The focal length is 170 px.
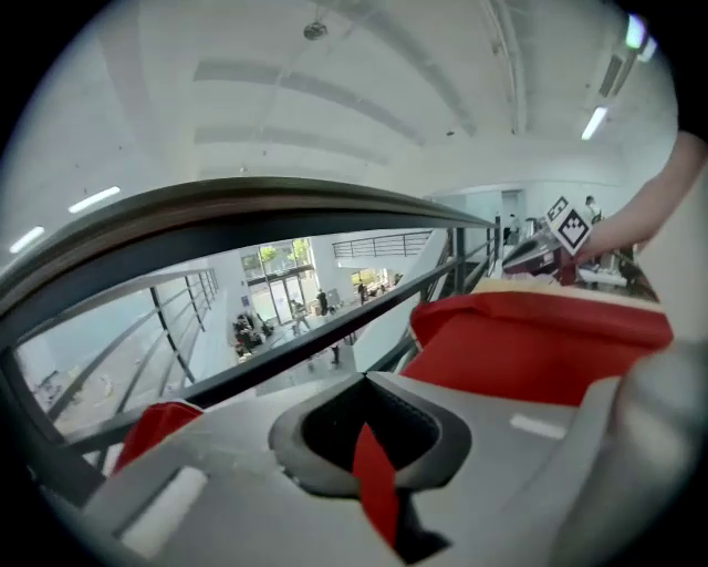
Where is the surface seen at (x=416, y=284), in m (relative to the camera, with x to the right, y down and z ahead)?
(0.161, -0.016, 0.463)

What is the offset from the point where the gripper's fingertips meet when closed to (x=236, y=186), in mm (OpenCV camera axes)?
(-129, -154, 17)

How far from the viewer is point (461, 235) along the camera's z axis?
0.770m

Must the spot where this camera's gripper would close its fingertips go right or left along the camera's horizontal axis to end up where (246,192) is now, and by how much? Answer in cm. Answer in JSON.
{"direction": "left", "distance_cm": 12.2}

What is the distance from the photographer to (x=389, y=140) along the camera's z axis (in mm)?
3703

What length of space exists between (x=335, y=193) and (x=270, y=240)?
0.106 meters

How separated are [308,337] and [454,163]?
228.17 inches

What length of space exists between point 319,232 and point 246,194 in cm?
9.9

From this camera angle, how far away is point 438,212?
1.469 feet

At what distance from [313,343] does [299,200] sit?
0.693ft

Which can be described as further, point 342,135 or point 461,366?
point 342,135

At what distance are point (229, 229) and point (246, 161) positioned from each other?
5133 millimetres

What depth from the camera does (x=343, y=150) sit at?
12.894 feet

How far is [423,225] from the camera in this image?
408mm

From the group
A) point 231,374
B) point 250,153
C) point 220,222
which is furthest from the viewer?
point 250,153

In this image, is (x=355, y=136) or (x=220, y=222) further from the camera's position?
(x=355, y=136)

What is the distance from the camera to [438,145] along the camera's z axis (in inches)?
146.38

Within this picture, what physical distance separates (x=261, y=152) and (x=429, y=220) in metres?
4.830

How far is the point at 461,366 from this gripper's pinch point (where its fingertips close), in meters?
0.167

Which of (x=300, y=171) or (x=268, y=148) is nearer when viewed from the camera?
(x=268, y=148)

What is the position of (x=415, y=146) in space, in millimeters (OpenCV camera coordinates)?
(1682, -4333, 4034)

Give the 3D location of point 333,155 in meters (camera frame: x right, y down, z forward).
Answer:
(-0.754, -3.852, 4.034)

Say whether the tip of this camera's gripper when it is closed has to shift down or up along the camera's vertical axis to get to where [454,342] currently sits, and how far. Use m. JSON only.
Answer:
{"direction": "down", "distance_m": 0.034}

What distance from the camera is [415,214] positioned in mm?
357

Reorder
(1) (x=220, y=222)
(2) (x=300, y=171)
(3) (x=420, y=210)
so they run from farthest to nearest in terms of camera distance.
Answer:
1. (2) (x=300, y=171)
2. (3) (x=420, y=210)
3. (1) (x=220, y=222)

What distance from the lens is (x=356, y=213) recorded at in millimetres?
241

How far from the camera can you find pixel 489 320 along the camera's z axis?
283 mm
